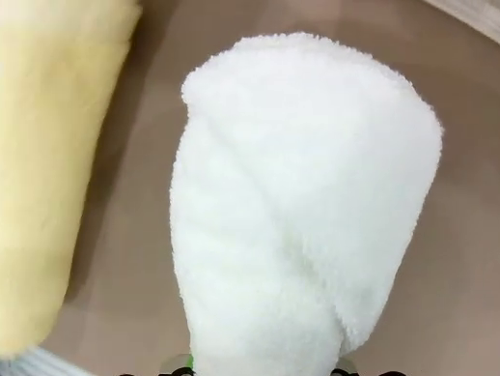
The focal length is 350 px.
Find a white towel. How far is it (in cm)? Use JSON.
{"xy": [296, 223], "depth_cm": 8.4}
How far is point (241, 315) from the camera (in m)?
0.093
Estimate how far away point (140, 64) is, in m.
0.158
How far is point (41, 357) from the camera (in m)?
0.256
